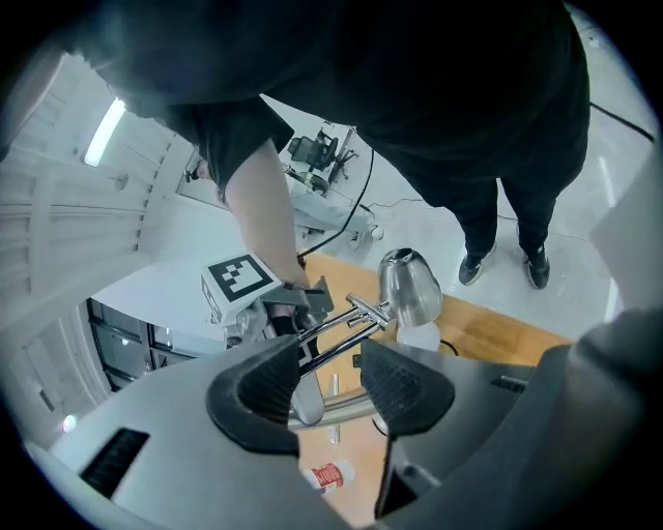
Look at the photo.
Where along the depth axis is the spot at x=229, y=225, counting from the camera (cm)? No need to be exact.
Roughly 230 cm.
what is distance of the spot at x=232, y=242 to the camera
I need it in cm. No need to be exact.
Roughly 236 cm.
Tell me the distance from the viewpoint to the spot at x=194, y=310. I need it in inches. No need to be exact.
Roughly 84 in.
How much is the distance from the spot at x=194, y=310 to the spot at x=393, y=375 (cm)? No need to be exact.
Roughly 327 cm.
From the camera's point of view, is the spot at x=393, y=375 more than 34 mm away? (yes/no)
Yes.
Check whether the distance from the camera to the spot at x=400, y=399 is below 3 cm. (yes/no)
No.
